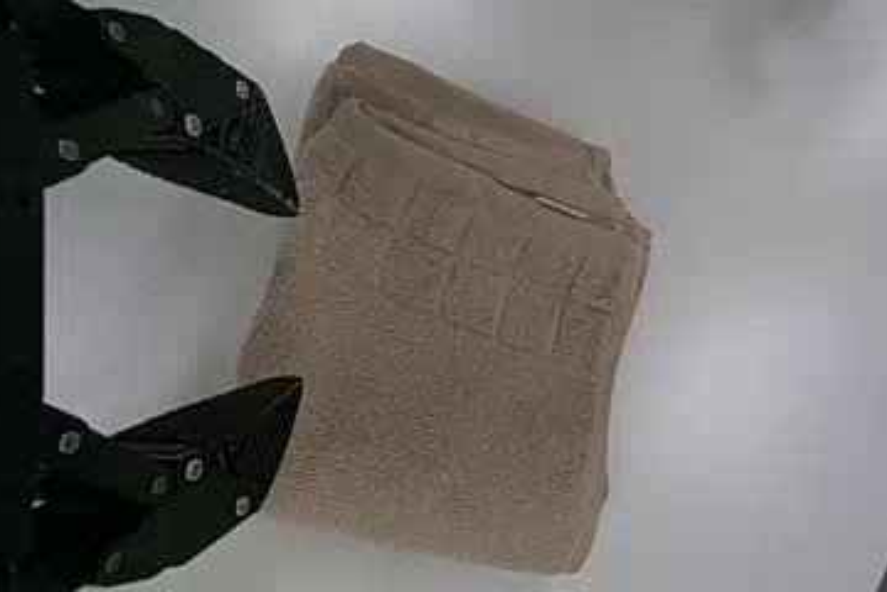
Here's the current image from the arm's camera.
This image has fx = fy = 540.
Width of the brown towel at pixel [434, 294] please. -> About 161 mm
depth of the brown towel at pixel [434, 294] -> About 241 mm
